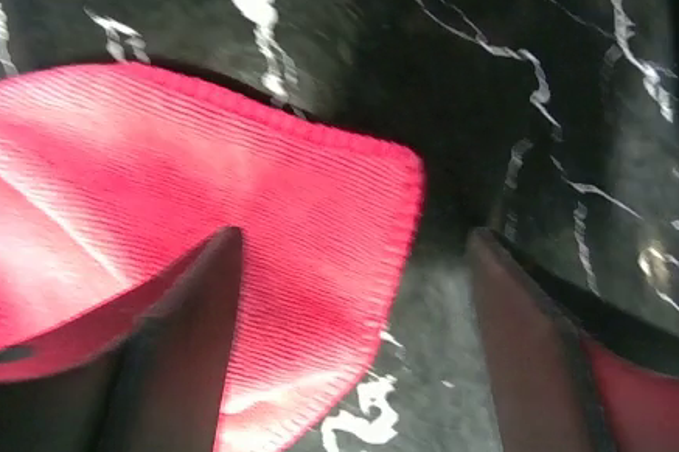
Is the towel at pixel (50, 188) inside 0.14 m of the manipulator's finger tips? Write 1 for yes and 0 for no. 1
